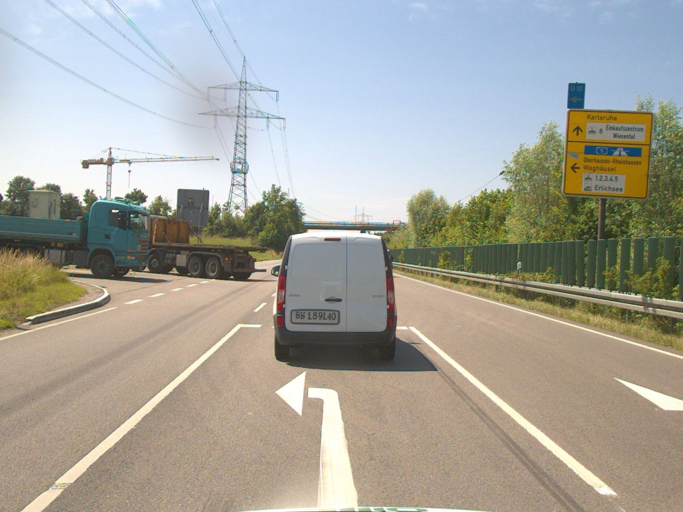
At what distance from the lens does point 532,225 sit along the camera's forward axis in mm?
30687

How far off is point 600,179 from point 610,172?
36 centimetres

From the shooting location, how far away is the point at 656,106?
21275mm

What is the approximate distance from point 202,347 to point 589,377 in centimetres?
571

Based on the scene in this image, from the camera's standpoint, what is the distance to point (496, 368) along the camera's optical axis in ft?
30.4

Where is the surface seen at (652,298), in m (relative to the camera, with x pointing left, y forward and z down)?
(-6.33, 14.06, 0.83)

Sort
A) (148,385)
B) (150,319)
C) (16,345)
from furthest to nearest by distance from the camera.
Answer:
(150,319)
(16,345)
(148,385)

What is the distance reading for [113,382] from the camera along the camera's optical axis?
7.84 m

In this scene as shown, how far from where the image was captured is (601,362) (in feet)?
32.9

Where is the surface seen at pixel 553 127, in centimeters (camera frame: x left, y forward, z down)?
(-927, 3020, -537)

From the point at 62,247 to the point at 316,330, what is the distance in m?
25.3

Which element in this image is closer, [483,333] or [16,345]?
[16,345]

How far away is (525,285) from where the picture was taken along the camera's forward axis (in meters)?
22.9

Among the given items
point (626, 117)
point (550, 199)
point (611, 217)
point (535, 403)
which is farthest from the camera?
point (550, 199)

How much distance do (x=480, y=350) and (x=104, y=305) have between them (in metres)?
11.5

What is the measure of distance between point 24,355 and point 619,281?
13074 millimetres

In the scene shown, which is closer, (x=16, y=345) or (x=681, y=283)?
(x=16, y=345)

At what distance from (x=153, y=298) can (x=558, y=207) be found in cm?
1594

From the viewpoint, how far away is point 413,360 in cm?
996

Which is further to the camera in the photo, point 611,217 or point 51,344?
point 611,217

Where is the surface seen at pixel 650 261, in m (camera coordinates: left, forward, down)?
(-6.64, 14.88, 0.11)

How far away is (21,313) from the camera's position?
14.0 metres

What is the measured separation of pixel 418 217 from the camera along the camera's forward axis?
64824 mm
